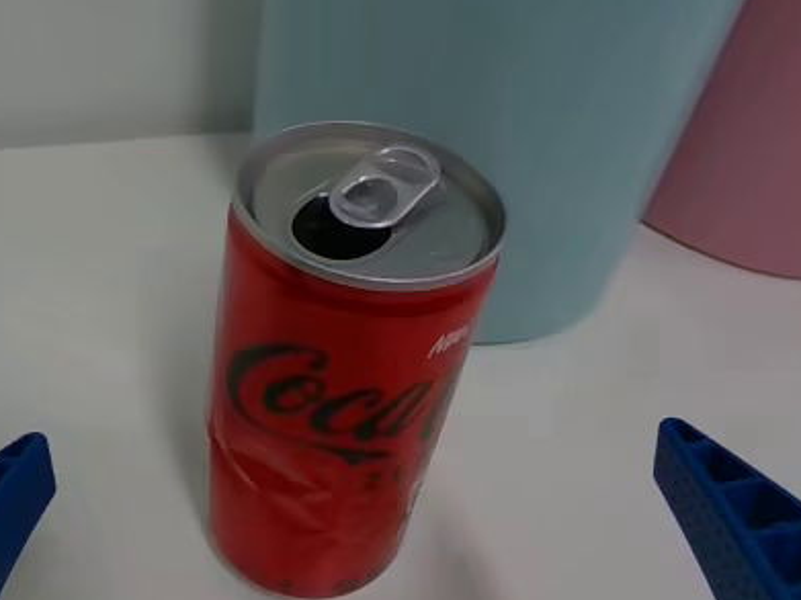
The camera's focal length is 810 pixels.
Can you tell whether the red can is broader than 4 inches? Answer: nope
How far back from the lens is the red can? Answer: 5.7 inches
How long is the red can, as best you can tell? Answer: 4.4 inches
